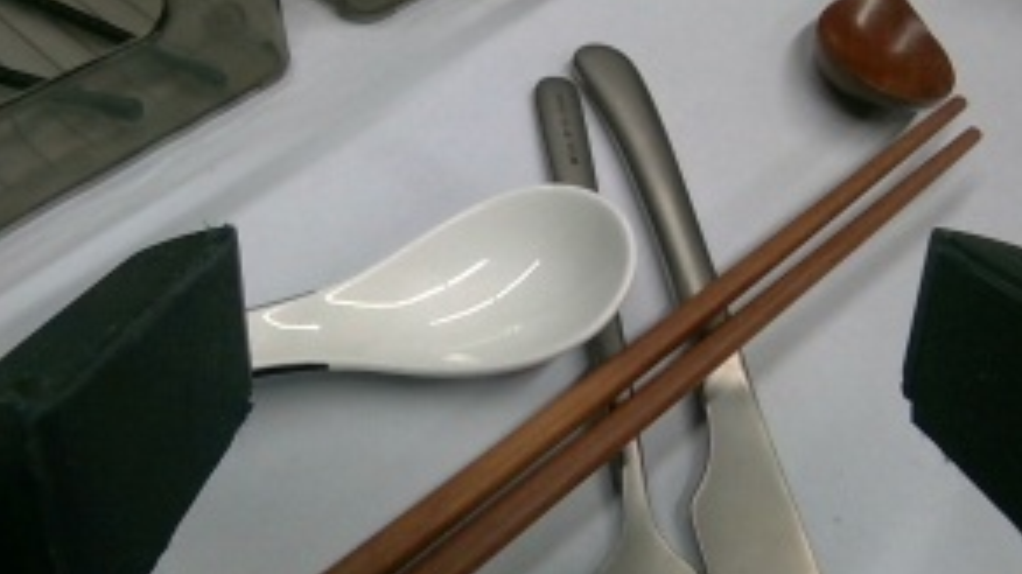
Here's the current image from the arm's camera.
After the wrist spins the camera half a turn around its viewing axis, where would the white ceramic spoon near 502,288 be relative to the dark wooden spoon near 880,50: left or right?
a. left
b. right
=> b.
Turn this photo 90° to the right: does the dark wooden spoon near 880,50 end up below or above the white ceramic spoon near 502,288?
a. below
b. above
=> a.
If fog creeps into the image from the bottom edge, which of the white ceramic spoon near 502,288 or the dark wooden spoon near 880,50 is swallowed first?
a. the dark wooden spoon
b. the white ceramic spoon
=> b.
